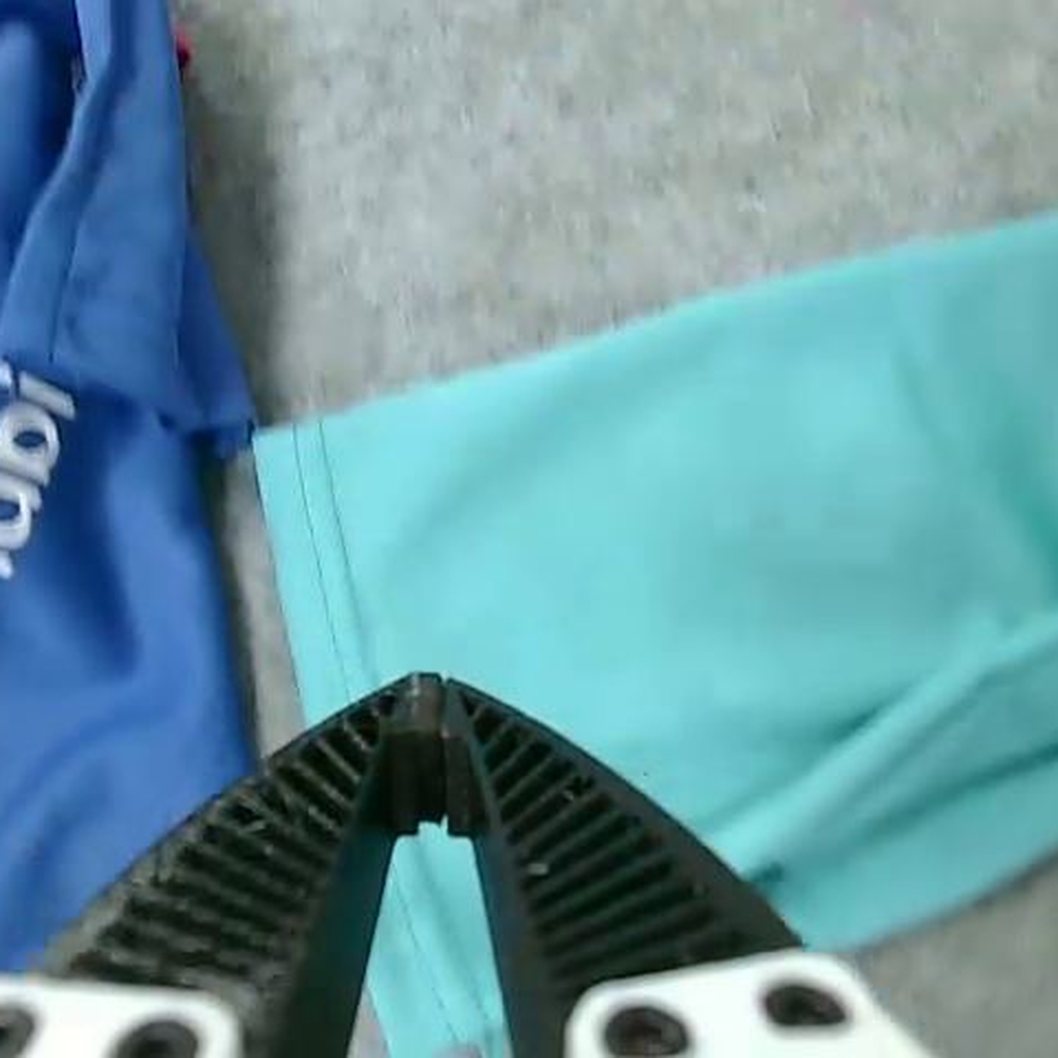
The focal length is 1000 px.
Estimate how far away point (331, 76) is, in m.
0.269
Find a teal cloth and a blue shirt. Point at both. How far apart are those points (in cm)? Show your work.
Teal cloth: pixel (834, 545), depth ≈ 23.0 cm
Blue shirt: pixel (20, 710), depth ≈ 23.1 cm
Difference across the image ≈ 19.0 cm
Depth difference = 23.1 - 23.0 = 0.1 cm
Straight-line distance = √(difference across the image² + depth difference²) = √(19.0² + 0.1²) = 19.0 cm
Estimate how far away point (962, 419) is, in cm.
23.3
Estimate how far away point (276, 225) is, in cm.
26.2
